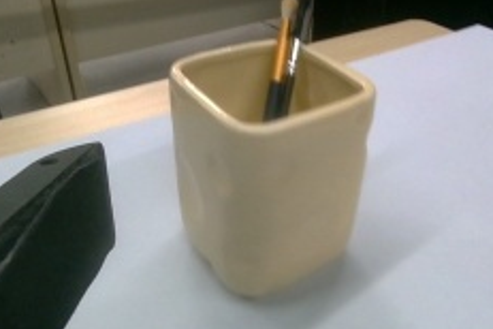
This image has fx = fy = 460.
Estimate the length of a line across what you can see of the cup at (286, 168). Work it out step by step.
Actual size ≈ 9.5 cm
Opposite edges: (178, 168), (363, 168)
Size in pixels = 363 - 178 = 185 px
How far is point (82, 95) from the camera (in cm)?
147.3
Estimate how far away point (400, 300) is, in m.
0.248
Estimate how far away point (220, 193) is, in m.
0.210
